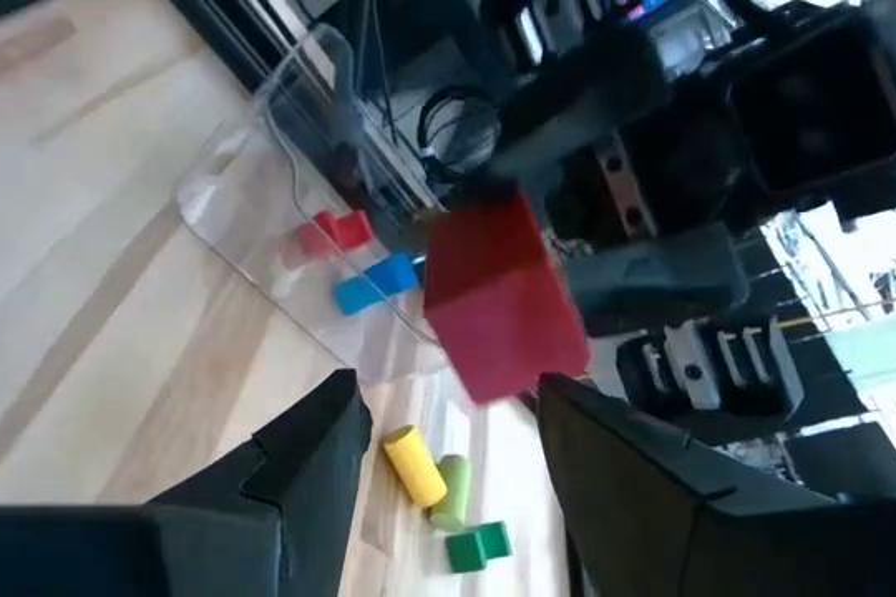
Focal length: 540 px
Query: would 20 centimeters of forward travel leave the gripper short of the green round block located at [455, 466]
Result: Yes
Query: How far are the pincers' tips from the small yellow block located at [404, 441] in cm? Round it.
Result: 33 centimeters
Query: Say whether I should move up or down, in my camera's view, to point at the green round block located at [455, 466].
Result: Down
